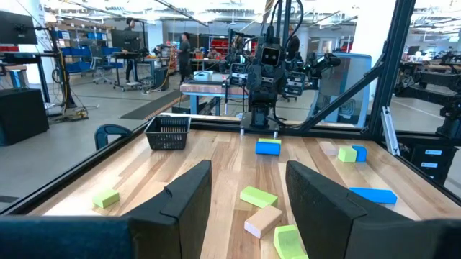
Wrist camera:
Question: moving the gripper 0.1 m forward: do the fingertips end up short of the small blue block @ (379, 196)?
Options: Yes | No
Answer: Yes

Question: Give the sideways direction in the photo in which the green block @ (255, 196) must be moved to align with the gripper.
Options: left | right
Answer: left

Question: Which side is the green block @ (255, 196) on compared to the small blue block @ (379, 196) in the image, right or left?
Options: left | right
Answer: left

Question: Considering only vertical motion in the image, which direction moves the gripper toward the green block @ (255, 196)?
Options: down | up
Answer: down

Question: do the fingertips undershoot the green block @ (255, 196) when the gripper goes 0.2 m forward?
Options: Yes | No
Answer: Yes

